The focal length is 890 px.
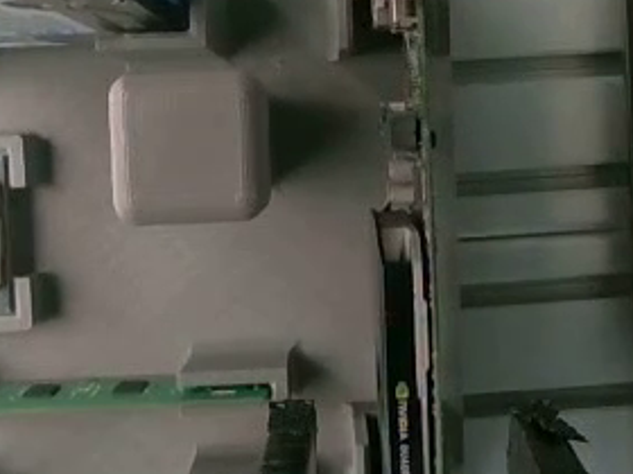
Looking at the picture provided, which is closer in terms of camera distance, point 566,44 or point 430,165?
point 430,165

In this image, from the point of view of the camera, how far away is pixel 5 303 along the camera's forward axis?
0.998ft

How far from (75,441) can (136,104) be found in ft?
0.61

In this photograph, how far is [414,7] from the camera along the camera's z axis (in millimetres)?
226

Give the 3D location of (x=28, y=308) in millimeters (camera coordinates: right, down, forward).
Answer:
(-95, 23, 304)

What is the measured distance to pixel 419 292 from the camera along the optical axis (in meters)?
0.23

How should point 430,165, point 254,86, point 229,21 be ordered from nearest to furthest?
1. point 254,86
2. point 430,165
3. point 229,21

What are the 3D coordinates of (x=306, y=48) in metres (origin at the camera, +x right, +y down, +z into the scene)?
(-0.003, -0.065, 0.304)

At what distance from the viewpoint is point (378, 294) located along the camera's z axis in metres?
0.24

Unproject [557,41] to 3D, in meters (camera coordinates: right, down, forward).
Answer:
(0.085, -0.069, 0.306)

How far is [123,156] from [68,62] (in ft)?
0.49

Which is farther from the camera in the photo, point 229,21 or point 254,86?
point 229,21

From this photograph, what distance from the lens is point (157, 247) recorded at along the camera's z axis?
1.028 ft

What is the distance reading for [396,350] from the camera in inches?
9.35

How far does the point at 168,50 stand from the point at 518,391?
171mm

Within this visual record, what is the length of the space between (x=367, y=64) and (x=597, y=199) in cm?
9.5

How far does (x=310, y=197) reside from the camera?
0.31 metres

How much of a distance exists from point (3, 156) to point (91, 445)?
0.10 metres

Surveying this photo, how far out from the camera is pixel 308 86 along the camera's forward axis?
12.05 inches

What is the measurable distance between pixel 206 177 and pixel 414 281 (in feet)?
0.27

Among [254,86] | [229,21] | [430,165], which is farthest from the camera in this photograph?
[229,21]

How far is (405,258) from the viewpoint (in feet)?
0.77
